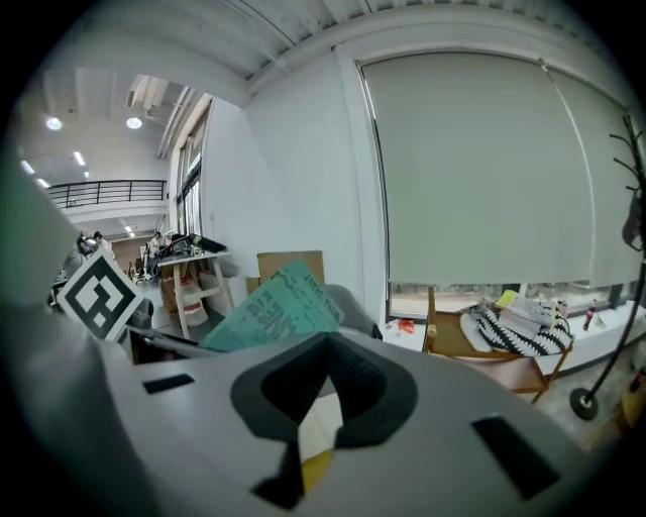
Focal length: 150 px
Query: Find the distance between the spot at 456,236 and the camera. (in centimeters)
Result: 75.3 centimeters
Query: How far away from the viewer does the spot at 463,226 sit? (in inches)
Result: 28.4 inches
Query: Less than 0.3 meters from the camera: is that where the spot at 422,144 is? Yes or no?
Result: no
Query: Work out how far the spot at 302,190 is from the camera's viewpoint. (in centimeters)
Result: 98.3 centimeters
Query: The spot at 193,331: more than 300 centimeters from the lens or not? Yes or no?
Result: no
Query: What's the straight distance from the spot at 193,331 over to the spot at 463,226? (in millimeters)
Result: 2432 millimeters
